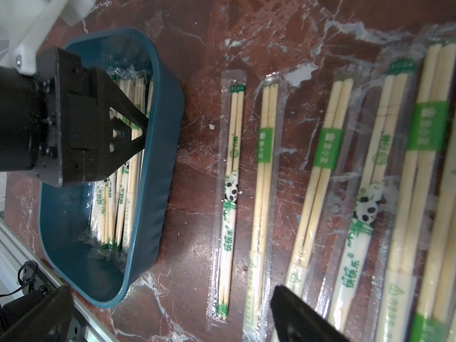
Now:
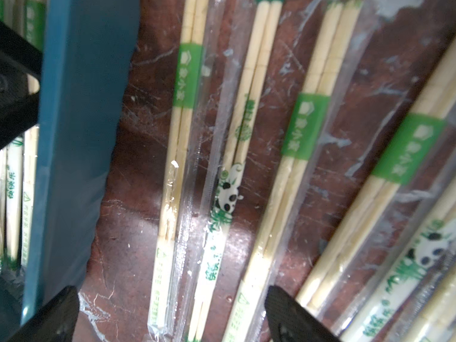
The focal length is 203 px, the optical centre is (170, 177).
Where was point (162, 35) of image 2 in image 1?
[190, 115]
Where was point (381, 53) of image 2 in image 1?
[298, 102]
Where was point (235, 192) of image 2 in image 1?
[235, 188]
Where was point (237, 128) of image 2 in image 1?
[231, 151]
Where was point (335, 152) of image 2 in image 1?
[289, 157]
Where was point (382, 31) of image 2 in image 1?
[295, 93]
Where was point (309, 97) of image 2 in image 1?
[263, 129]
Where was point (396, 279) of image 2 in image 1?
[351, 235]
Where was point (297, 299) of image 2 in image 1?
[291, 263]
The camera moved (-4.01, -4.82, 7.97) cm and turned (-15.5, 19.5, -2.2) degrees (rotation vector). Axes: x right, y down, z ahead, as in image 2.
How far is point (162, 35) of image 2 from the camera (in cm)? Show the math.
Match in image 1: (190, 115)
Lens distortion: small, but non-square pixels can throw off triangulation
Depth by eye ~ 10.3 cm
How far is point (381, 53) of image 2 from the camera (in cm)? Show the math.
Match in image 1: (298, 102)
Lens distortion: small, but non-square pixels can throw off triangulation
Depth by eye ~ 8.4 cm
